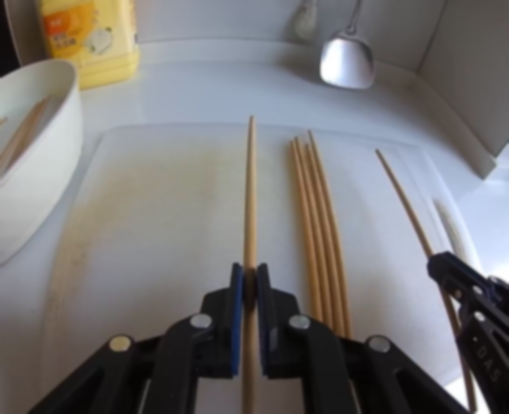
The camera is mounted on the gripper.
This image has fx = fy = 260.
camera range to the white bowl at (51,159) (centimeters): 15.6
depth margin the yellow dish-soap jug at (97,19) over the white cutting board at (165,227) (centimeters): 4.4
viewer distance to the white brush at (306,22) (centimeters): 33.5
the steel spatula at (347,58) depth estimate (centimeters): 32.9
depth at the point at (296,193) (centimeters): 21.5
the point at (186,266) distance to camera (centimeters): 16.8
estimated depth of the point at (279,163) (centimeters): 23.3
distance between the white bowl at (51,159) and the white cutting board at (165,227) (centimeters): 11.2
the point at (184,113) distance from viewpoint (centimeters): 28.1
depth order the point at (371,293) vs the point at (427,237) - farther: point at (427,237)
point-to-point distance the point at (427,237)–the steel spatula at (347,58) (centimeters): 28.4
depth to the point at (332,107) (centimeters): 32.8
